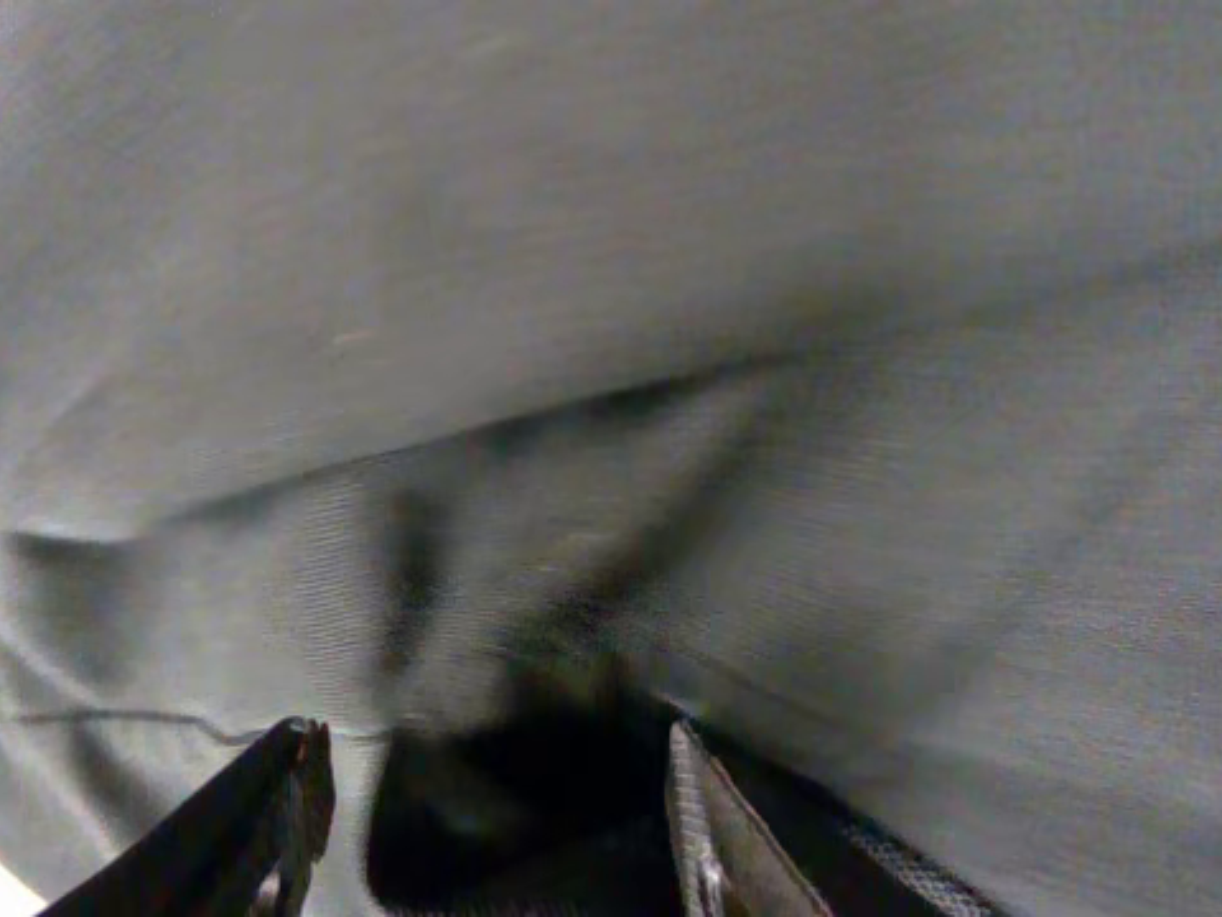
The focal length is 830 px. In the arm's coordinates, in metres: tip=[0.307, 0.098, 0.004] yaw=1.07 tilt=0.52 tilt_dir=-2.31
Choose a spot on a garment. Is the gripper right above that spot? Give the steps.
Garment: at (334, 360)
Spot straight below the gripper: (547, 702)
Offset right in the picture ~ -0.032 m
Offset up in the picture ~ 0.040 m
Picture right, in the arm's axes = (cos(yaw), sin(yaw)) = (cos(1.07), sin(1.07)) = (0.480, 0.877)
Picture up, in the arm's axes = (-sin(yaw), cos(yaw)) = (-0.877, 0.480)
Move = offset right * picture right + offset up * picture up = -0.032 * (0.480, 0.877) + 0.040 * (-0.877, 0.480) = (-0.050, -0.009) m
Goal = tip + move = (0.307, 0.098) + (-0.050, -0.009) = (0.257, 0.089) m
Length of the move = sqrt((-0.050)**2 + (-0.009)**2) = 0.051 m
Lined up (within 0.02 m)? 0.051 >= 0.02, so no
